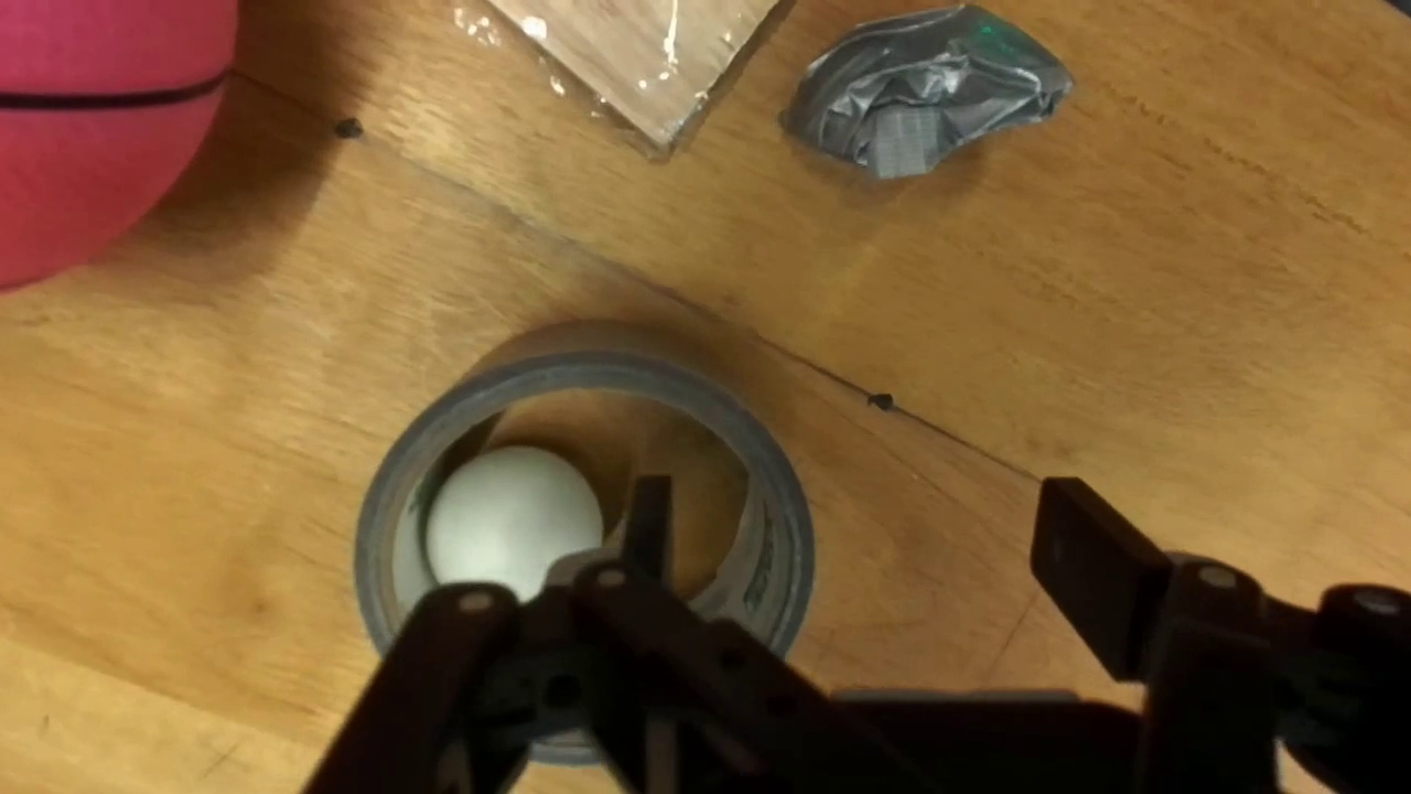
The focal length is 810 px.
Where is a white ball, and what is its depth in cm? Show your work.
Position in the image: (508, 513)
Edges: (435, 577), (577, 471)
Size in pixels = sqrt((577 - 435)**2 + (577 - 471)**2) = 177 px
Actual size ~ 3.9 cm
Depth = focal length * actual size / size in pixels = 810 * 3.9 / 177 = 17.8 cm
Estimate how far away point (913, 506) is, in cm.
21.9
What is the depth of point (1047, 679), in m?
0.235
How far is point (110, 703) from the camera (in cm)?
21.1
